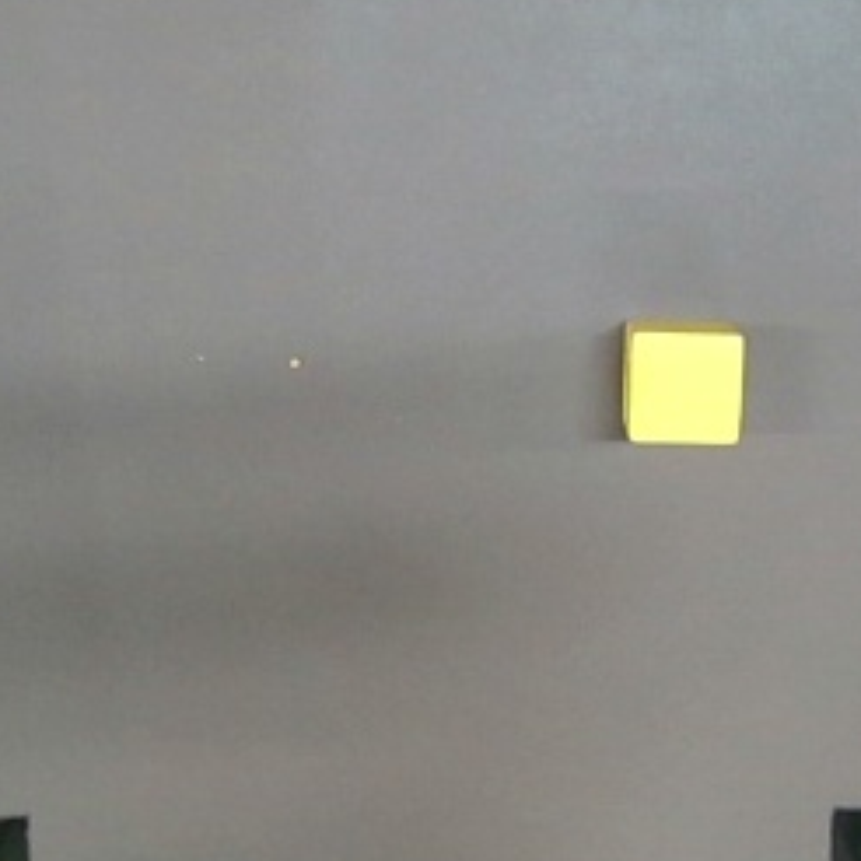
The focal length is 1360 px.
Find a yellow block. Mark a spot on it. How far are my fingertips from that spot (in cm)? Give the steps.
Where the fingertips would meet: at (434, 838), depth: about 16.4 cm
Yellow block: at (680, 372), depth: about 60.7 cm
Forward = object depth - fingertip depth = 60.7 - 16.4 = 44.3 cm
Right of the fingertips: about 8.1 cm
Down from the fingertips: about -4.7 cm
Total distance = sqrt(forward^2 + right^2 + down^2) = sqrt(44.3^2 + 8.1^2 + (-4.7)^2) = 45.3 cm
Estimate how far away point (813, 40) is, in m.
0.623
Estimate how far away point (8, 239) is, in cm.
64.4
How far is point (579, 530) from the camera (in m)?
0.659
